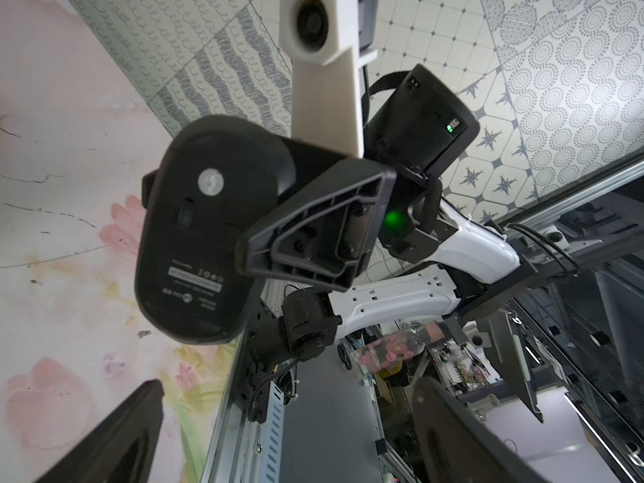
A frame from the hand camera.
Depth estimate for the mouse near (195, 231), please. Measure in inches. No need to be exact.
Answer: The depth is 5in.
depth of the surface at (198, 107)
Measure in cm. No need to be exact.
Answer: Somewhere near 60cm.
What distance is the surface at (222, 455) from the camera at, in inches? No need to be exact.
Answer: Depth: 13in.
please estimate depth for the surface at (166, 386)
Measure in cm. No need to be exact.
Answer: That's 31cm.
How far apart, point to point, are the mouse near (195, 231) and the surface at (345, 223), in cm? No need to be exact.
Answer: Around 7cm, point to point.
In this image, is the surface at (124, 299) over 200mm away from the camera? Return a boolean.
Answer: True
